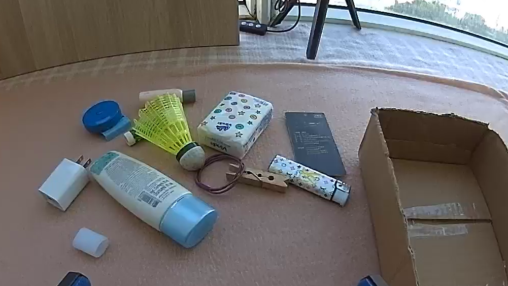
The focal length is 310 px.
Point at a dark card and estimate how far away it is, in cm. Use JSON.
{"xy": [315, 143], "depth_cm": 32.9}
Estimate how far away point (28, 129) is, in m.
0.382
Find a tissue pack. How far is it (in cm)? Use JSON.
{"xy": [235, 123], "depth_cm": 31.4}
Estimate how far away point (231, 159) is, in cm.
32.2
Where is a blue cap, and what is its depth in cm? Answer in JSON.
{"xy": [189, 221], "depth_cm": 24.8}
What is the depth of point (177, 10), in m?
0.435
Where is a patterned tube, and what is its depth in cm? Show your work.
Position in the image: (309, 180)
Edges: (270, 163), (347, 196)
Size in the image = √((347 - 270)² + (196 - 163)²) = 84 px
Physical size ≈ 8.1 cm
Distance = focal length × physical size / size in the image = 310 × 8.1 / 84 = 29.9 cm
